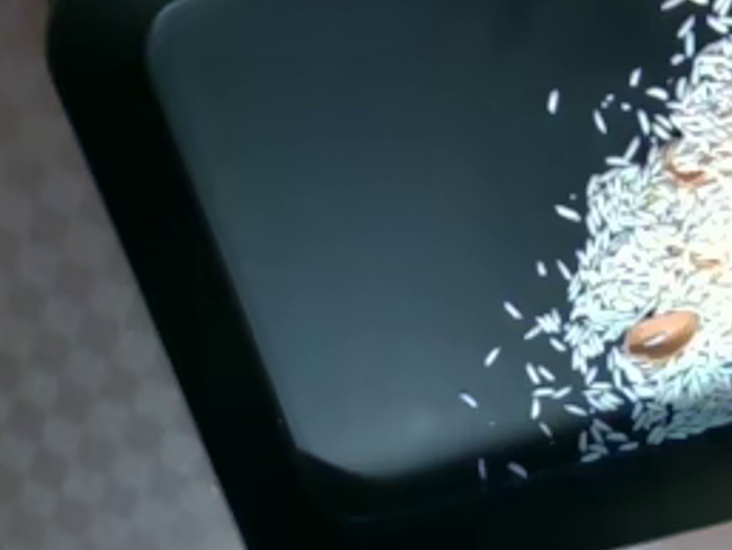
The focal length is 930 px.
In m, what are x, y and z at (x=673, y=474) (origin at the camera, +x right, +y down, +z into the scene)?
(0.091, 0.059, 0.264)

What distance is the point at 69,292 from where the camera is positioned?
291 mm

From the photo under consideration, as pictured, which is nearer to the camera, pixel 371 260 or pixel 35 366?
pixel 371 260

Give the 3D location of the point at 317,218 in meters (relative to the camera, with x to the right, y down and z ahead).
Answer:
(-0.014, -0.016, 0.274)

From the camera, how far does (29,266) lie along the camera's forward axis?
0.292m

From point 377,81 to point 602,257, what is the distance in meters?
0.081

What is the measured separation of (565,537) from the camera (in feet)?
0.846

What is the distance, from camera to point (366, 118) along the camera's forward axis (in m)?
0.267

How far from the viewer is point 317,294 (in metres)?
0.279

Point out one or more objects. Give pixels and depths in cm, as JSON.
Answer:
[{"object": "brown serving tray", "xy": [92, 400], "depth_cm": 29.7}, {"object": "black tray", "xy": [374, 200], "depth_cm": 27.1}]

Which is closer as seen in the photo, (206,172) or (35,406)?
(206,172)

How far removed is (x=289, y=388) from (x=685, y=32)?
153mm

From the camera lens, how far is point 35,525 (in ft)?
1.014

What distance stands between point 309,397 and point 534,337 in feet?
0.234

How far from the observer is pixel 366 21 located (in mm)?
262

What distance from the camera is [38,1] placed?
275 millimetres

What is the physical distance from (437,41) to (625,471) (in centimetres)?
13.7
